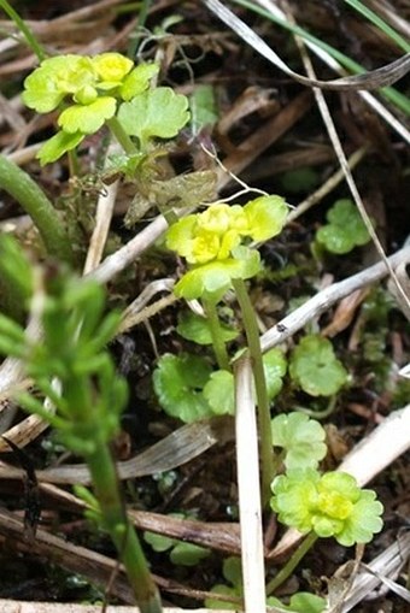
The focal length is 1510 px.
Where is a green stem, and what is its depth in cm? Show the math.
Location: (259, 388)
Endpoints: (240, 280), (267, 501)
Apparent span = √((267 - 240)² + (501 - 280)²) = 223 px
Physical span ≈ 4.2 cm
Distance from the camera = focal length × physical span / apparent span = 1510 × 4.2 / 223 = 28.4 cm
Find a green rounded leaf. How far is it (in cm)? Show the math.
Location: (154, 115)
Endpoints: (121, 122), (187, 106)
Apparent span = √((187 - 121)² + (122 - 106)²) = 68 px
Physical span ≈ 1.3 cm
Distance from the camera = focal length × physical span / apparent span = 1510 × 1.3 / 68 = 28.9 cm
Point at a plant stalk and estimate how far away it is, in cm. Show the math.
Location: (111, 499)
Endpoints: (70, 376), (150, 612)
Apparent span = √((150 - 70)² + (612 - 376)²) = 249 px
Physical span ≈ 3.6 cm
Distance from the camera = focal length × physical span / apparent span = 1510 × 3.6 / 249 = 21.8 cm
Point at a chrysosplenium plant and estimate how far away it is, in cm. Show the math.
Location: (222, 272)
Endpoints: (220, 205), (265, 499)
Apparent span = √((265 - 220)² + (499 - 205)²) = 297 px
Physical span ≈ 5.4 cm
Distance from the camera = focal length × physical span / apparent span = 1510 × 5.4 / 297 = 27.5 cm
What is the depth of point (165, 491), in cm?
30.9
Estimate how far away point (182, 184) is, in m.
0.29
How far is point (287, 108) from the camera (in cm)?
36.2
